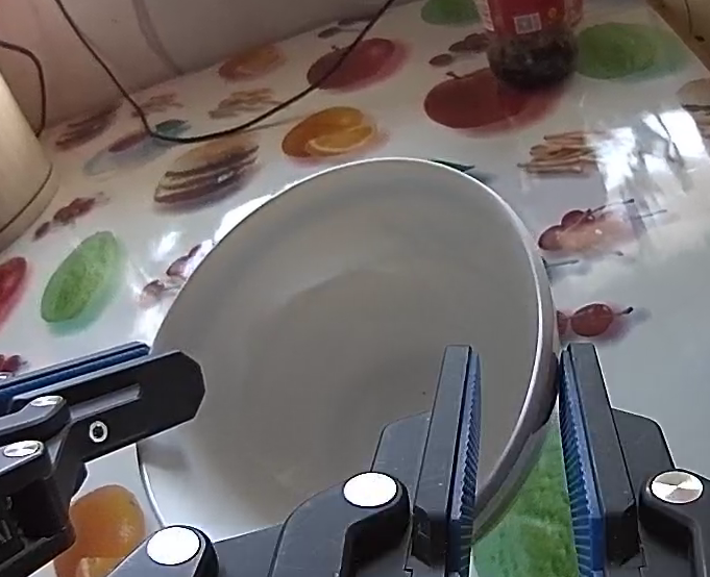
[request] farther from camera: the surface at (191,468) than the surface at (467,377)? (Y/N)
[reply] Y.
[request] farther from camera: the surface at (286,536) than the surface at (532,33)? (Y/N)
[reply] N.
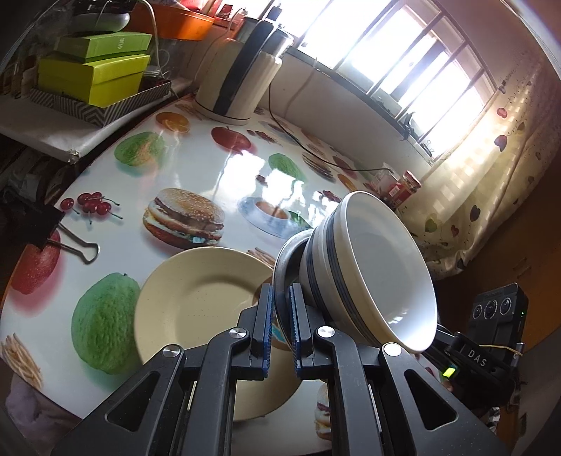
[request] farther from camera: the surface at (225,108) than the surface at (415,334)? (Y/N)
[reply] Y.
[request] farther from camera: the surface at (287,76) than the surface at (161,73)? (Y/N)
[reply] Y.
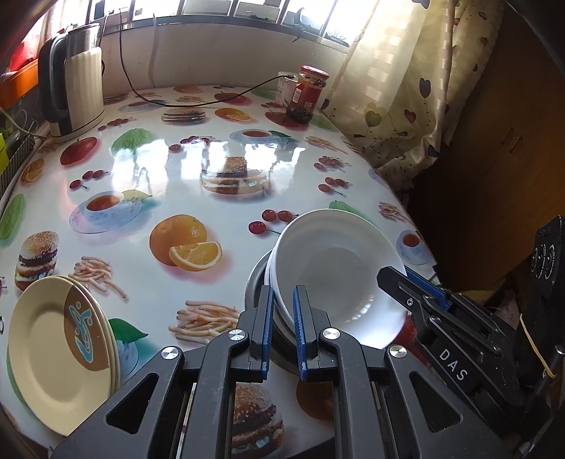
[request] farther from camera: the surface at (134,202) than the surface at (392,310)? (Y/N)
[reply] Y.
[request] farther from camera: the surface at (204,268) than the surface at (225,220)? (Y/N)
[reply] N.
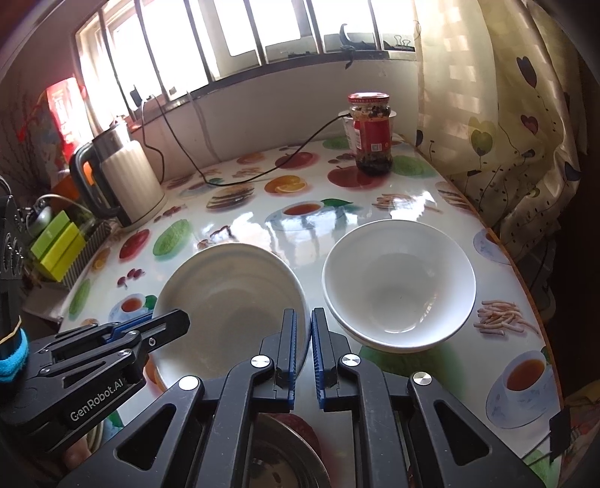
[request] farther from camera: the surface at (204,116) than the surface at (444,145)? (Y/N)
[reply] Y.
